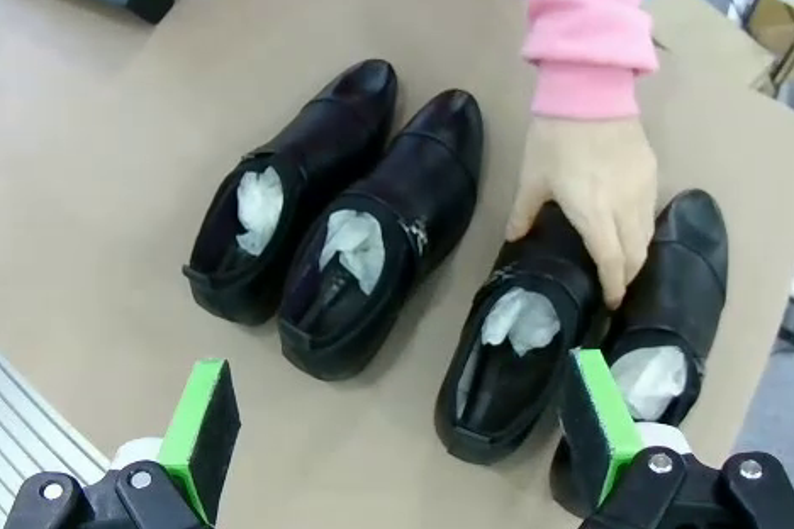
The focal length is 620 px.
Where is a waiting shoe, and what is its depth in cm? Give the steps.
Position in the image: (538, 300)
Edges: (458, 457), (575, 229)
Span in the image = √((575 - 458)² + (457 - 229)²) = 256 px
True span ≈ 17.0 cm
Distance from the camera = focal length · true span / span in the image = 620 · 17.0 / 256 = 41.2 cm
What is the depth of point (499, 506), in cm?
42.1
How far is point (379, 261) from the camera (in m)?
0.447
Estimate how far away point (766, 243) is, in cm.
46.9
